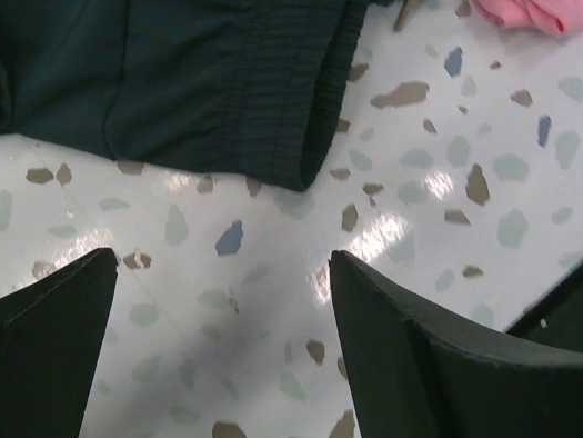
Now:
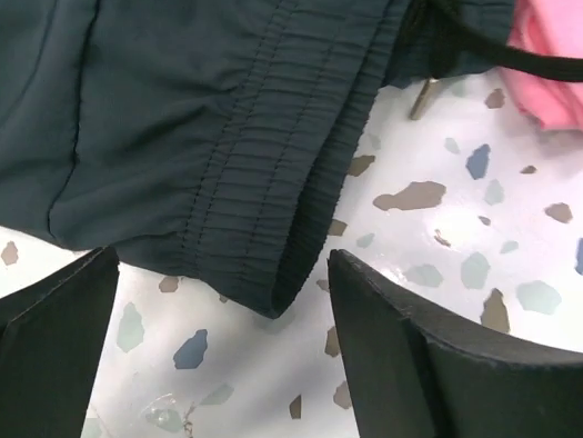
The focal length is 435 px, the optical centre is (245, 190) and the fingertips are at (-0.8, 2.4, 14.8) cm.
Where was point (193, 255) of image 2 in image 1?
[230, 145]
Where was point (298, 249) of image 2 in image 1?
[315, 138]
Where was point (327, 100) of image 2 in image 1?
[328, 10]
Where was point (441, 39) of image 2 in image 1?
out of view
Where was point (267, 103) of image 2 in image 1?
[279, 17]
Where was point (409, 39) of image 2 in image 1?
out of view
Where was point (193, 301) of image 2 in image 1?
[228, 197]
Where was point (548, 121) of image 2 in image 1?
[507, 20]
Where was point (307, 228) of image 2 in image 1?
[320, 117]
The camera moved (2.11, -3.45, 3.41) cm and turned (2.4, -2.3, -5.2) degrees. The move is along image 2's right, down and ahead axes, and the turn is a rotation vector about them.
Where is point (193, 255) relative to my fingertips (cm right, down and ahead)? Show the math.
In image 1: (230, 145)
Lens distortion: small
Without the rotation = (230, 145) rotated by (-2.4, 2.3, 5.2) degrees = (251, 163)
Disparity in y = 163 - 255 = -92 px
Pixels from centre = 163 - 190 = -27 px
Depth = (focal length * move down - pixels from centre * move ahead) / disparity = (435 * (-3.45) - (-27) * 3.41) / (-92) = (-1500.75 - (-92.07)) / (-92) = -1408.68 / (-92) = 15.3 cm
Right of the camera = (x - centre x) * depth / focal length = (193 - 245) * 15.3 / 435 = -1.8 cm
Down from the camera = (y - centre y) * depth / focal length = (255 - 190) * 15.3 / 435 = 2.3 cm
From the fingertips = (right, down, depth) - fingertips = (-1.8, 2.3, 15.3) - (-0.8, 2.4, 14.8) = (-1.0, -0.1, 0.5) cm
Between the fingers? yes
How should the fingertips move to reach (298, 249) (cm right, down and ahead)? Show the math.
In image 1: (315, 138)
Lens distortion: small
Without the rotation = (315, 138) rotated by (-2.4, 2.3, 5.2) degrees = (336, 163)
Disparity in y = 163 - 249 = -86 px
Pixels from centre = 163 - 190 = -27 px
Depth = (focal length * move down - pixels from centre * move ahead) / disparity = (435 * (-3.45) - (-27) * 3.41) / (-86) = (-1500.75 - (-92.07)) / (-86) = -1408.68 / (-86) = 16.4 cm
Right of the camera = (x - centre x) * depth / focal length = (298 - 245) * 16.4 / 435 = 2.0 cm
Down from the camera = (y - centre y) * depth / focal length = (249 - 190) * 16.4 / 435 = 2.2 cm
From the fingertips = (right, down, depth) - fingertips = (2.0, 2.2, 16.4) - (-0.8, 2.4, 14.8) = (2.8, -0.2, 1.6) cm
Between the fingers? maybe
